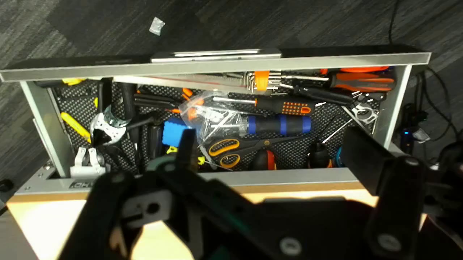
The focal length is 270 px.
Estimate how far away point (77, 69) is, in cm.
40.2
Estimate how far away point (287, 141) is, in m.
0.516
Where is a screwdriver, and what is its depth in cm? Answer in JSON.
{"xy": [296, 105], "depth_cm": 47.5}
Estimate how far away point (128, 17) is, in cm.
116.7
